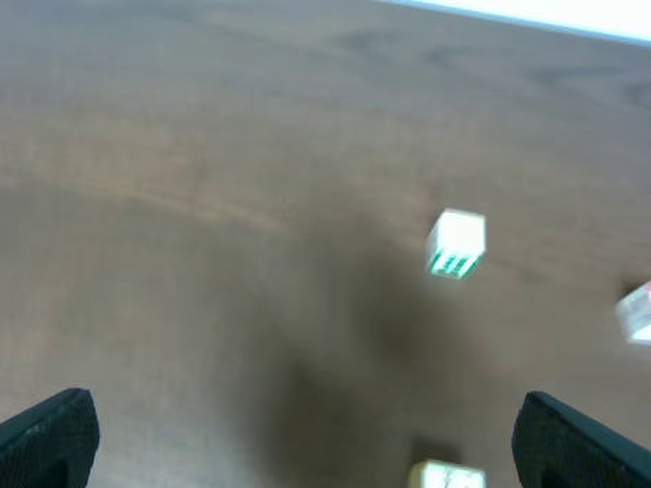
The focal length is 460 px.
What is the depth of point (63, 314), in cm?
29.2
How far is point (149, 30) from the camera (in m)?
0.454
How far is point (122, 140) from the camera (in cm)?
37.4
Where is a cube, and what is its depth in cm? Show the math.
Location: (456, 243)
Edges: (450, 277), (462, 211)
Size in pixels = √((462 - 450)² + (277 - 211)²) = 67 px
True size ≈ 4.8 cm
Distance = focal length × true size / size in pixels = 460 × 4.8 / 67 = 33.0 cm
